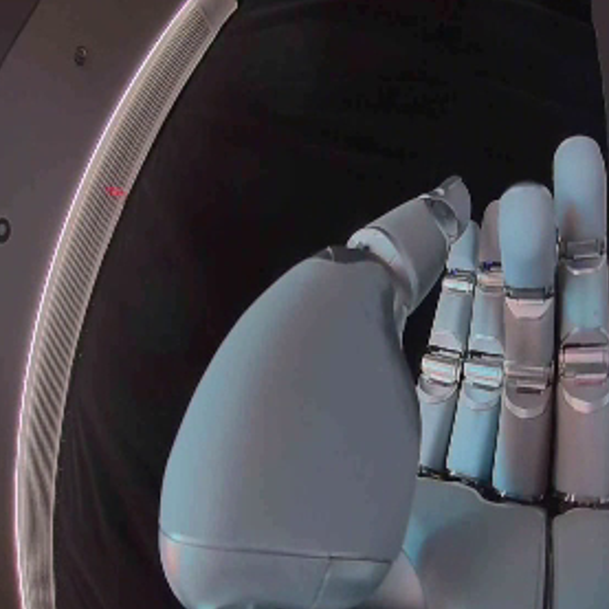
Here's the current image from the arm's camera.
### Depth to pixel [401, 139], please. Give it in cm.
64.9cm

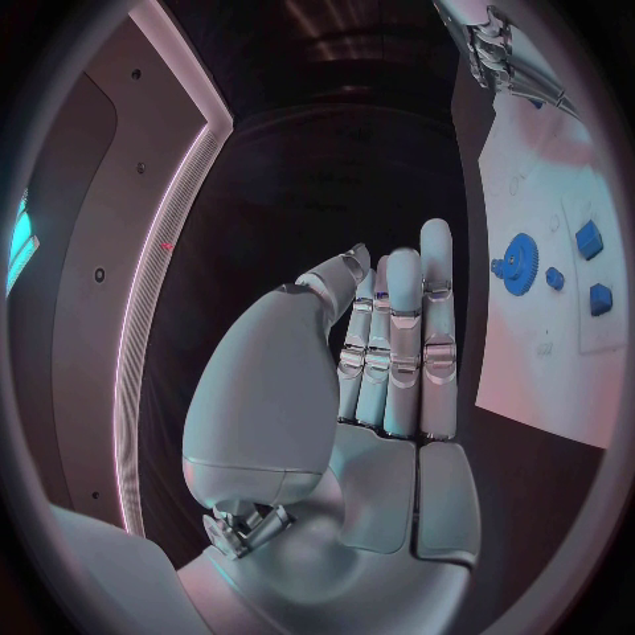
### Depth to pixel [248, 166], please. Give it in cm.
91.1cm

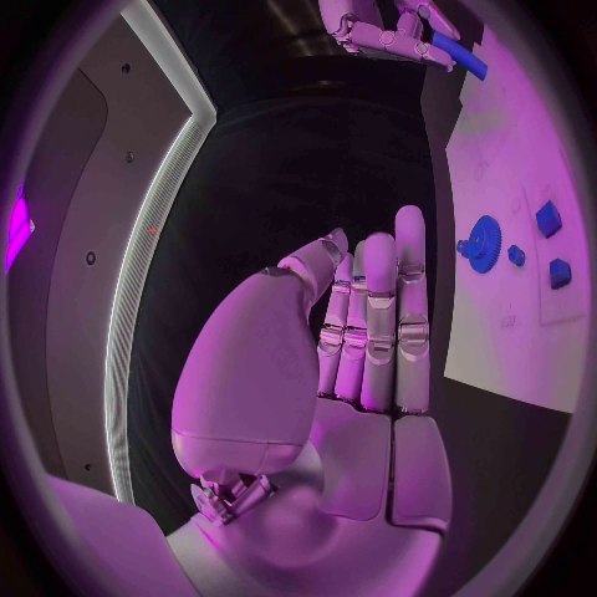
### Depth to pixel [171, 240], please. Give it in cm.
96.0cm

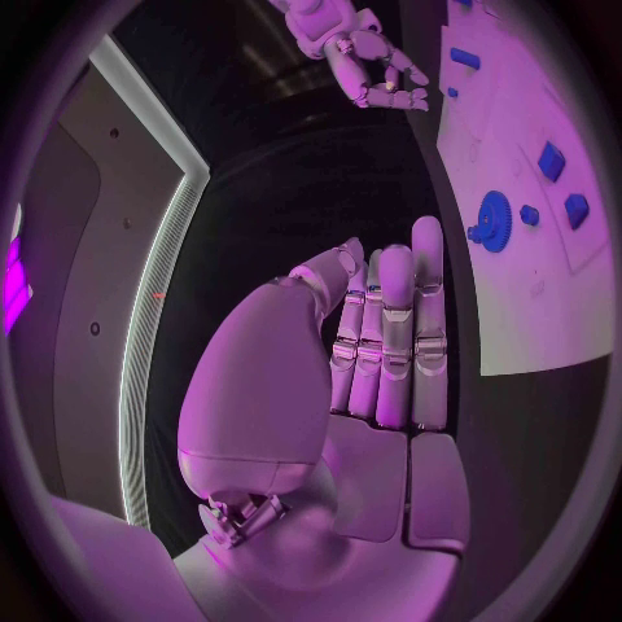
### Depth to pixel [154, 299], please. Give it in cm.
101.0cm

